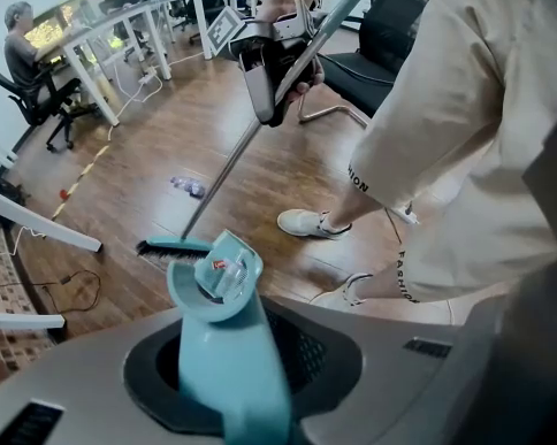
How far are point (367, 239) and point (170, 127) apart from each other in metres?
1.354

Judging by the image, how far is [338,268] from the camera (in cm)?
77.0

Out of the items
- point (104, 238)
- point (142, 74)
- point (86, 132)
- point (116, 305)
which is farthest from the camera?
point (142, 74)

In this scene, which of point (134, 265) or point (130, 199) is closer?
point (134, 265)

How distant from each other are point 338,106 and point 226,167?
124.7 centimetres

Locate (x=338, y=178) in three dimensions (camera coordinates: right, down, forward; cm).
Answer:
(33.3, -23.2, 92.7)

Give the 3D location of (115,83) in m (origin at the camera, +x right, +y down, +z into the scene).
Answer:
(-1.829, -1.649, 1.080)

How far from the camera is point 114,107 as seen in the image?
3.082ft

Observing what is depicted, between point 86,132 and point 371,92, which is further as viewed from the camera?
point 86,132

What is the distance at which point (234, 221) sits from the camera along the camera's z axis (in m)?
0.769

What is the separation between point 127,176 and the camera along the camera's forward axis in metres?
0.751

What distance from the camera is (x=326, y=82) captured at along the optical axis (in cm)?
58.9

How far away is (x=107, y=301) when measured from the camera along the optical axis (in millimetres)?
537

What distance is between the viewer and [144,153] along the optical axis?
817mm

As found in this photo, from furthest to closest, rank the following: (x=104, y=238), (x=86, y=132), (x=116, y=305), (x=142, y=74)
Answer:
(x=142, y=74)
(x=86, y=132)
(x=104, y=238)
(x=116, y=305)

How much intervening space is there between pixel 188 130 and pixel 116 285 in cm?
99.1

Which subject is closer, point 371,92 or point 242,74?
point 371,92

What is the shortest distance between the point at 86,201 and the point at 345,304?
1.487 metres

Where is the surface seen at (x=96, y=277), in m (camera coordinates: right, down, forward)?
(-0.878, 0.307, 0.555)

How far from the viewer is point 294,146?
0.963 metres

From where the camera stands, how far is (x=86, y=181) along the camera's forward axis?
69.0cm

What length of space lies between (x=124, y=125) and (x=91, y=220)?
79.4 cm

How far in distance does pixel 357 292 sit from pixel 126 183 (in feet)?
4.148
